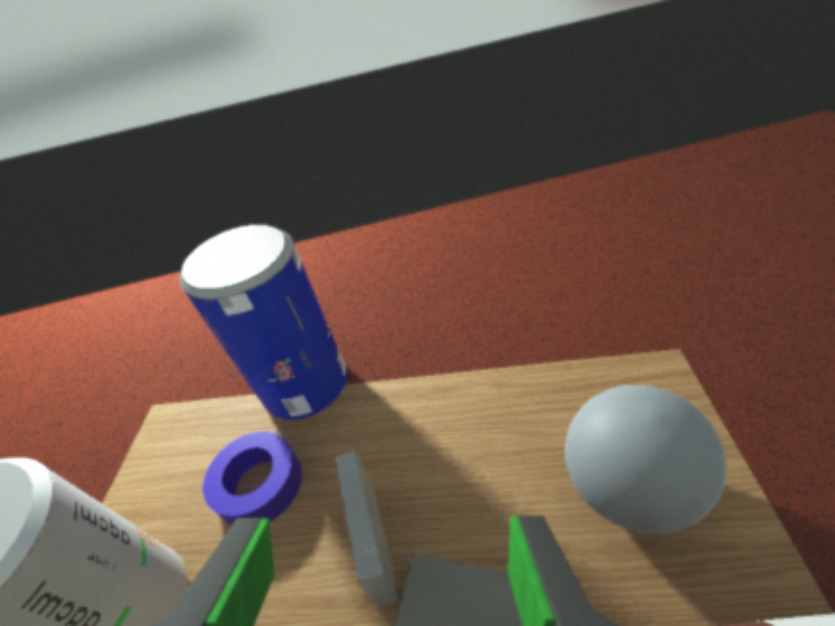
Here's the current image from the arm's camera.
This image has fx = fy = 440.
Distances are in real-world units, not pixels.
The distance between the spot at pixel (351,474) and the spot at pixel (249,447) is 3.5 in.
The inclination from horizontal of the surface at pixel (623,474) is 50 degrees.
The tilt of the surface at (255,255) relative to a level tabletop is 0 degrees.
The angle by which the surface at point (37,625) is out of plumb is 0 degrees.
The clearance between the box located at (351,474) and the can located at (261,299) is 2.6 in.
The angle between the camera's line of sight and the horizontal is 42 degrees.
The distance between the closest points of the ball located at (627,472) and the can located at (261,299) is 6.2 in.
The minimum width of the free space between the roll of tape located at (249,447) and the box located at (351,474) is 1.4 in.
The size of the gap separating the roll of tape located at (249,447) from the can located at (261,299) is 0.7 in.
